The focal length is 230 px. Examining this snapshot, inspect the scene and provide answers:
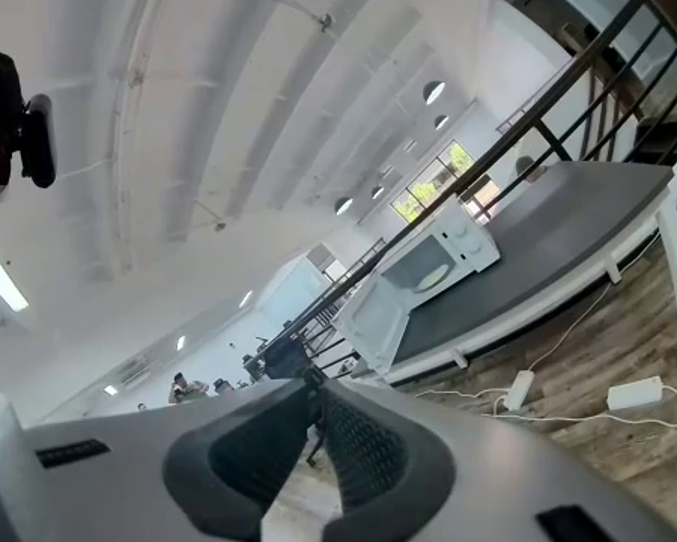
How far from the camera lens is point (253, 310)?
579.1 cm

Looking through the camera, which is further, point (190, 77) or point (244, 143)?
point (244, 143)

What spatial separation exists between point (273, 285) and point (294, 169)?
3087mm

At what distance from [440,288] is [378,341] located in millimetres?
366

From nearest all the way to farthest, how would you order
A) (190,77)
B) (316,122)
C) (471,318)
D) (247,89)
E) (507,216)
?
(471,318) < (507,216) < (190,77) < (247,89) < (316,122)

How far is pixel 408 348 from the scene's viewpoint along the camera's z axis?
0.779m

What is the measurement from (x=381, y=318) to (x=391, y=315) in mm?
78

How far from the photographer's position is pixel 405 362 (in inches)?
29.54

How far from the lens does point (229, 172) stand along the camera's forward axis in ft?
12.514

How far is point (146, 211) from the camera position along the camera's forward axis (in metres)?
2.803

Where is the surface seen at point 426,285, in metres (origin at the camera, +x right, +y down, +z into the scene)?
(0.388, 0.062, 0.980)

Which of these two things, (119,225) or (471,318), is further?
(119,225)

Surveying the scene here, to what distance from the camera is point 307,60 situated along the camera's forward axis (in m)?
2.992

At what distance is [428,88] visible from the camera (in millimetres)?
3700

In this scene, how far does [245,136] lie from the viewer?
344.8cm

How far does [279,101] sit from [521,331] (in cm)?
456.8

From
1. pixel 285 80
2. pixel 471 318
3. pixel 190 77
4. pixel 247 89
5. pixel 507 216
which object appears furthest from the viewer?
pixel 285 80

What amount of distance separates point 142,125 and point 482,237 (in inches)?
132.44

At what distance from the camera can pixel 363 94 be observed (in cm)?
434.6

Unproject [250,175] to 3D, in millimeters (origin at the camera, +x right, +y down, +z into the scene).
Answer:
(-1830, -2034, 4389)

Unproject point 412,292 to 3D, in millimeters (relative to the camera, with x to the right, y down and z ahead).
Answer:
(352, 102, 1057)

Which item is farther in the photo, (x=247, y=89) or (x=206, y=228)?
(x=206, y=228)

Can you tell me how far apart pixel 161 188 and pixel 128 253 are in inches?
46.81
